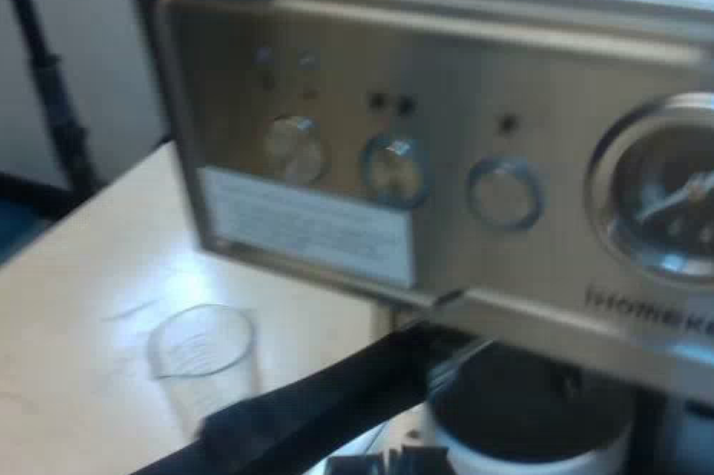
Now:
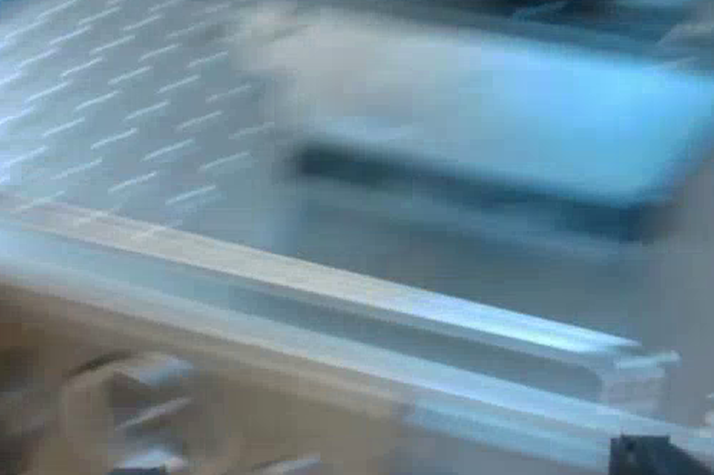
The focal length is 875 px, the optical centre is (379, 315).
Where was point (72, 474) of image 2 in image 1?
[520, 300]
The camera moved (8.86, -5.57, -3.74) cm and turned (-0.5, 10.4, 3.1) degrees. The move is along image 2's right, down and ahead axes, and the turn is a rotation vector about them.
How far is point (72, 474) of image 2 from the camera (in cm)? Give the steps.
Match in image 1: (520, 300)
Lens distortion: small
Corrected for the turn = (520, 300) rotated by (0.5, -10.4, -3.1) degrees = (359, 289)
Disparity in x = 359 - 72 = 287 px
Pixels from centre = 359 - 379 = -20 px
Depth = (focal length · move right - pixels from centre · move ahead) / disparity = (875 · 8.86 - (-20) · (-3.74)) / 287 = (7752.5 - 74.8) / 287 = 7677.7 / 287 = 26.8 cm
